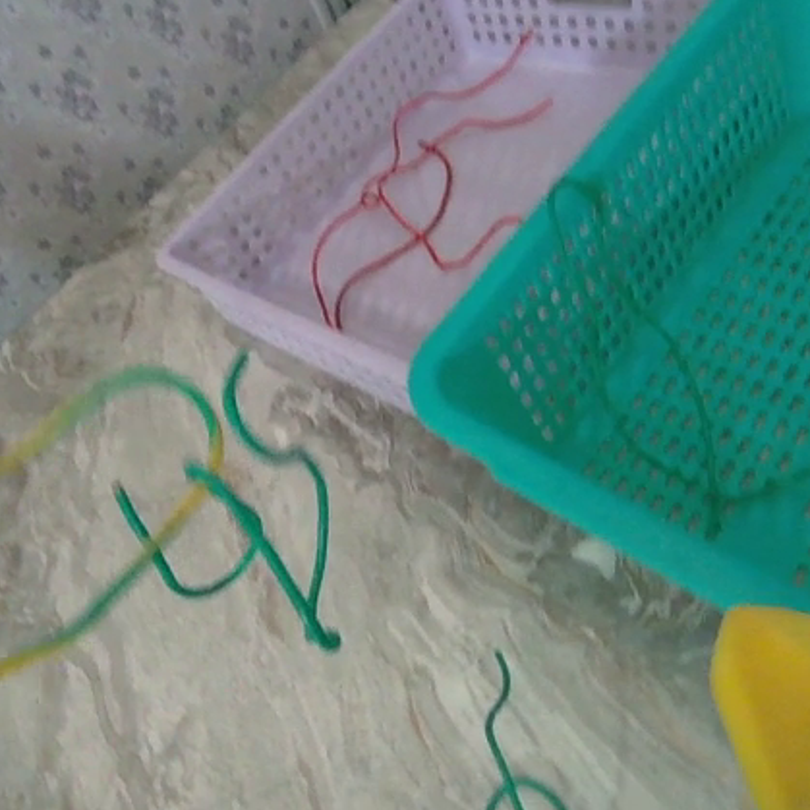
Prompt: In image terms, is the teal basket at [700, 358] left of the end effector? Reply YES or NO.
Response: NO

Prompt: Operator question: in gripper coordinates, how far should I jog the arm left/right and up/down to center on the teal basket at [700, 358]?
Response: right by 18.6 cm; down by 8.8 cm

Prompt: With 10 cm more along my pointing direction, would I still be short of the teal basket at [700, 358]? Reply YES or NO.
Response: YES

